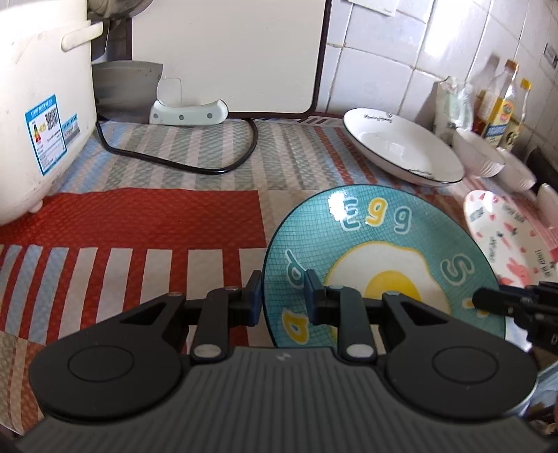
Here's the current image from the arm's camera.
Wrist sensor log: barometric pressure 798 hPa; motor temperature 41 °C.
### What's the distance from my viewpoint to the point near 140,216, in centimeters?
20.4

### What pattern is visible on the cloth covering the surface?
Multicoloured stripes.

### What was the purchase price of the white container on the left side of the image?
The purchase price of the white container cannot be determined from the photo.

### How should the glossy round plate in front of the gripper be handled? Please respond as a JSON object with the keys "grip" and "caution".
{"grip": "Grasp the rim gently and keep the plate level.", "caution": "Avoid excessive force and knocks, as the plate may be breakable or slippery."}

### I'm trying to figure out if the spot at pixel 291,92 or the teal egg plate near 380,265 is closer to the camera. Which?
teal egg plate near 380,265

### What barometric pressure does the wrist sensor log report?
The wrist sensor log reports a barometric pressure of 798 hPa.

### How far into the scene is the spot at pixel 254,106, counting from the camera, in centimeters?
34.7

